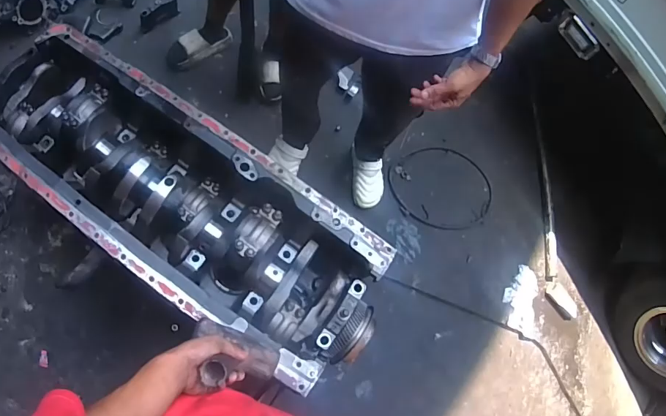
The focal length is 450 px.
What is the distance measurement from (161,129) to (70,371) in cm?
79.4

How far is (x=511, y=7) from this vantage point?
683 millimetres

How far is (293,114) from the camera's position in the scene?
1.42 metres

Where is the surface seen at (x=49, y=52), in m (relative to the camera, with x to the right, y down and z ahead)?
(-0.690, -0.403, 0.912)

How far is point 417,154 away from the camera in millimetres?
1703

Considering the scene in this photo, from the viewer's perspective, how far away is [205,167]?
3.343 feet

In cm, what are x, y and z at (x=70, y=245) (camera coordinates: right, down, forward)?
(-82.4, 11.7, 124.5)

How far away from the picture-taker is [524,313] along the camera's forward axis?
5.399 ft

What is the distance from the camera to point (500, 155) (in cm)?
180.7

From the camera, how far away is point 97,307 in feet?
3.98

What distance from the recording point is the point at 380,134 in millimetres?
1287

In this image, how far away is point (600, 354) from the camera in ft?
5.62

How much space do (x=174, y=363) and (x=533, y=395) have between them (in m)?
1.56

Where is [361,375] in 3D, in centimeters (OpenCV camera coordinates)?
(10.9, 55.0, 141.7)
